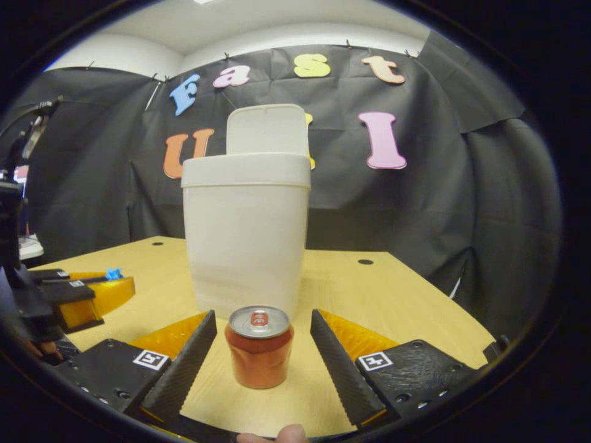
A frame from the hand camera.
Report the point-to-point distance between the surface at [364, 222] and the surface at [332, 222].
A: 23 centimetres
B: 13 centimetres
B: 13 centimetres
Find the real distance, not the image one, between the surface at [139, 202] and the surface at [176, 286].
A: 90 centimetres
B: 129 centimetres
A: 90 centimetres
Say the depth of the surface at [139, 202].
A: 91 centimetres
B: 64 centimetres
A: 91 centimetres
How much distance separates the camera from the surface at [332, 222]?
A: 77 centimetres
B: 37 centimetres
A: 77 centimetres
